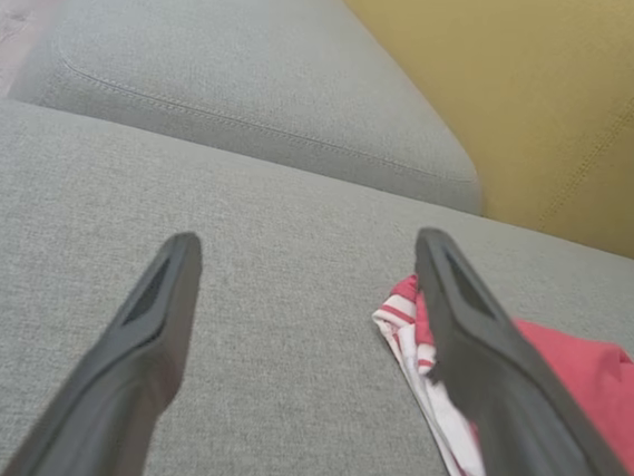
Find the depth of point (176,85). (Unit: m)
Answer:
0.537 metres
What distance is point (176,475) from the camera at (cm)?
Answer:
19.1 centimetres
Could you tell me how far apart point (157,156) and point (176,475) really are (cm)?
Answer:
22.8 centimetres
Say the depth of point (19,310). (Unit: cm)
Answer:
21.5 centimetres
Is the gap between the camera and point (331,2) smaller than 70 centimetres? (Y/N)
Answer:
N
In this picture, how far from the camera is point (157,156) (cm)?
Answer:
36.3 centimetres
